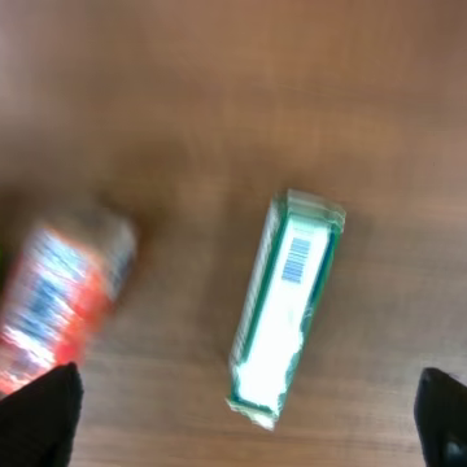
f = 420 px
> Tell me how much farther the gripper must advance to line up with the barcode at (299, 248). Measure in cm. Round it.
8 cm
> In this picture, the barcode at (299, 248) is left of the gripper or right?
Right
